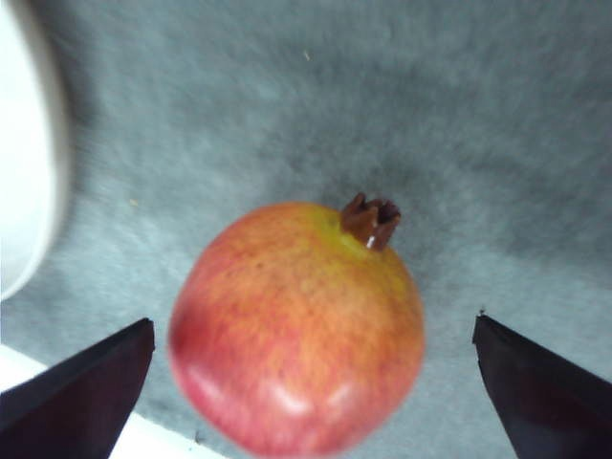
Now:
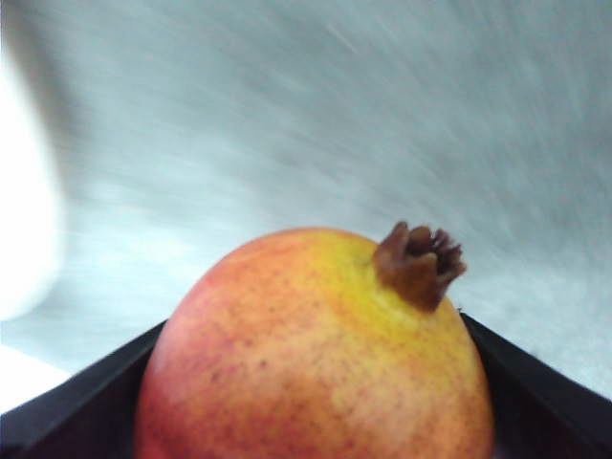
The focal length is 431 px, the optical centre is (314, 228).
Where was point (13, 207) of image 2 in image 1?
[16, 198]
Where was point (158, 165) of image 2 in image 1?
[148, 161]
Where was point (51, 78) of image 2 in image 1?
[61, 80]
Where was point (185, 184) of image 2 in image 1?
[171, 178]
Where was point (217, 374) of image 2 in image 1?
moved
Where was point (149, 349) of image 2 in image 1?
on the gripper
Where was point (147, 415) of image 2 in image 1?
on the gripper
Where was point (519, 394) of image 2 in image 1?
on the gripper
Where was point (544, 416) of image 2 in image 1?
on the gripper
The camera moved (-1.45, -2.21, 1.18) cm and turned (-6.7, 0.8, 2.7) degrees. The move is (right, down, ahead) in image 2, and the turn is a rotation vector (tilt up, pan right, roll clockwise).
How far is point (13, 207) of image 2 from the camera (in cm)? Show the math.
In image 1: (16, 198)
Lens distortion: small
Corrected for the turn = (16, 198) rotated by (6.7, -0.8, -2.7) degrees = (1, 161)
Shift in y = 161 − 207 = -46 px
Pixels from centre = 161 − 228 = -67 px
Depth = (focal length × move down − pixels from centre × move ahead) / shift = (431 × (-2.21) − (-67) × 1.18) / (-46) = (-952.51 − (-79.06)) / (-46) = -873.45 / (-46) = 19.0 cm
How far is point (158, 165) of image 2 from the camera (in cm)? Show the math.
In image 1: (148, 161)
Lens distortion: small
Corrected for the turn = (148, 161) rotated by (6.7, -0.8, -2.7) degrees = (133, 116)
Shift in y = 116 − 165 = -49 px
Pixels from centre = 116 − 228 = -112 px
Depth = (focal length × move down − pixels from centre × move ahead) / shift = (431 × (-2.21) − (-112) × 1.18) / (-49) = (-952.51 − (-132.16)) / (-49) = -820.35 / (-49) = 16.7 cm
